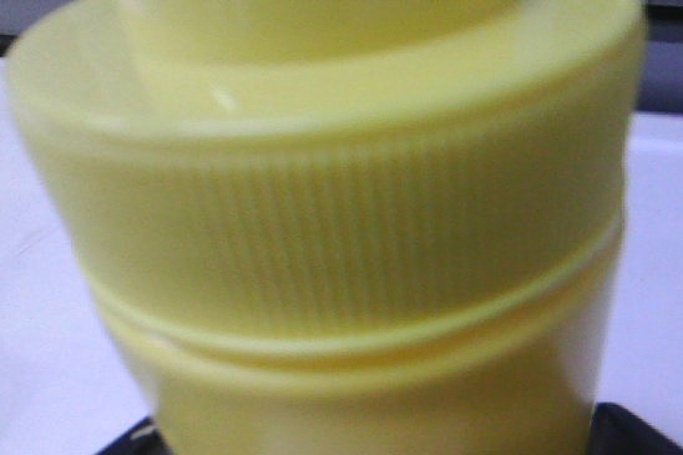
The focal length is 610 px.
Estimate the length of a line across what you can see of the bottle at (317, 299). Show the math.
Physical span ≈ 20.8 cm
Edges: (95, 299), (606, 299)
Span in pixels = 606 - 95 = 511 px
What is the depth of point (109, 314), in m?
0.250
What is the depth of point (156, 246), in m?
0.199
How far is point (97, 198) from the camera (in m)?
0.232
